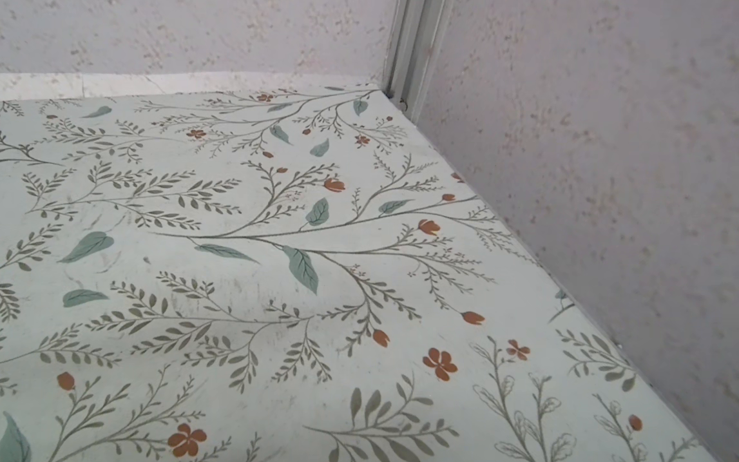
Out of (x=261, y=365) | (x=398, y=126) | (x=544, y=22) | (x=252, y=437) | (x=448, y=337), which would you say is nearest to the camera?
(x=252, y=437)

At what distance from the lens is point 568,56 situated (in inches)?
13.81

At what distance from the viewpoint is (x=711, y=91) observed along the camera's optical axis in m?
0.28

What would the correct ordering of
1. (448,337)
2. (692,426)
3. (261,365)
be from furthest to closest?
(692,426), (448,337), (261,365)

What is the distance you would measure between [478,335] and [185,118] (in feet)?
0.94

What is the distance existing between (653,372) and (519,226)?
0.451 ft

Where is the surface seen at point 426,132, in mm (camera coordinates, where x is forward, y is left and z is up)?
(514, -58, 103)

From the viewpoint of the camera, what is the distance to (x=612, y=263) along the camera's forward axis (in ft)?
1.09

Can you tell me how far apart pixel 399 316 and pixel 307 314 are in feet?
0.17

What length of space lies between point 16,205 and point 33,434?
16.0cm

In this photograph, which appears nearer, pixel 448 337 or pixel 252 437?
pixel 252 437

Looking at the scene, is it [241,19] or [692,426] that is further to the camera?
[241,19]

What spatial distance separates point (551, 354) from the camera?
0.815ft

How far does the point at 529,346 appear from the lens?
249 millimetres

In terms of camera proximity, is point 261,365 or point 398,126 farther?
point 398,126

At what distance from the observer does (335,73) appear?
497 millimetres

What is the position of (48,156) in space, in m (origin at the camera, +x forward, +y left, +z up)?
(0.286, 0.241, 0.053)

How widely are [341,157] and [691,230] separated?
8.78 inches

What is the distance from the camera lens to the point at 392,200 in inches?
12.79

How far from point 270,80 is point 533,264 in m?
0.31

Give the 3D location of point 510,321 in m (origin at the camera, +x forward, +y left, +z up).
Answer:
(0.260, -0.075, -0.048)

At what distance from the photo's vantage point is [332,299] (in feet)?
0.80

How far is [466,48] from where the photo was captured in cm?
44.4
